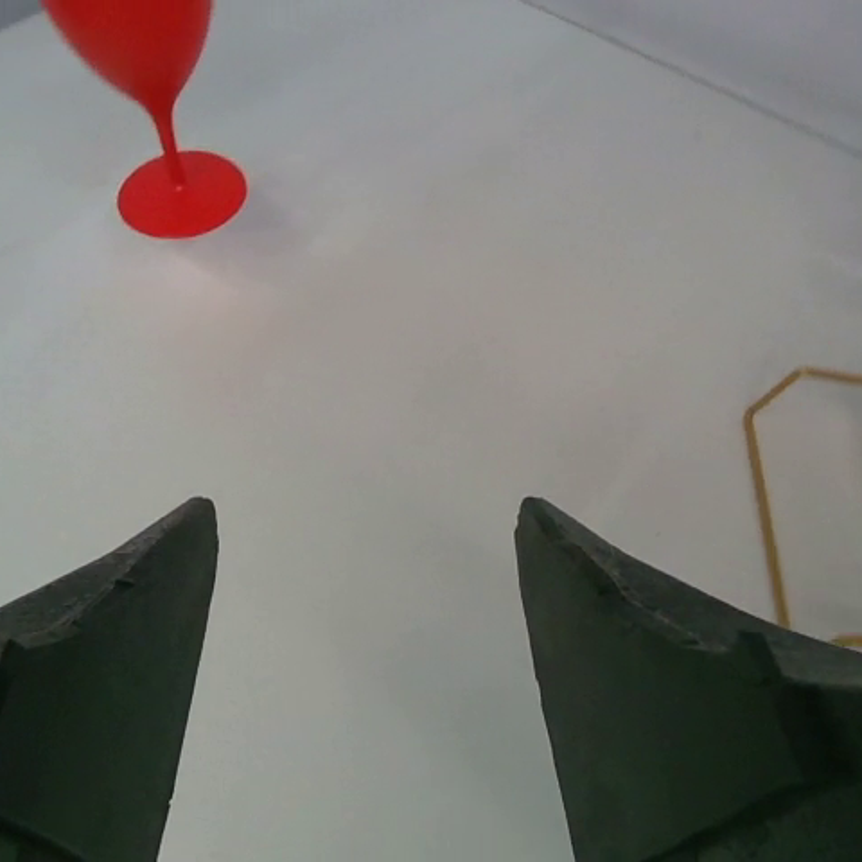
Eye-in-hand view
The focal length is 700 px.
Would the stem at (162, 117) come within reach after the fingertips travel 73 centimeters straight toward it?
Yep
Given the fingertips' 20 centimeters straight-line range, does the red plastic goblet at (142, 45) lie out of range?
Yep
